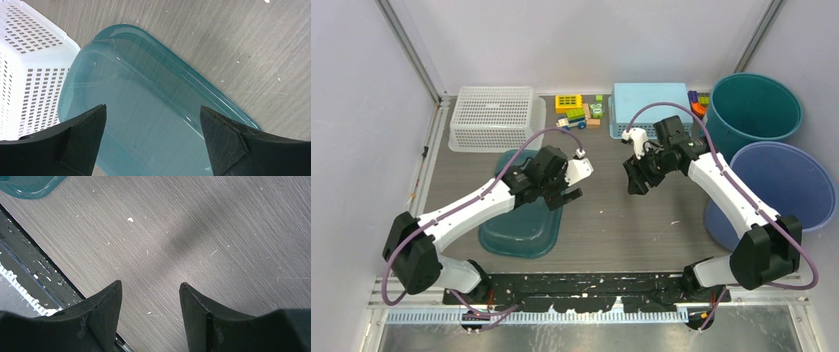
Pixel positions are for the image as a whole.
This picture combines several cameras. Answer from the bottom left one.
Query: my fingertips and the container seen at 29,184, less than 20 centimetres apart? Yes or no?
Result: No
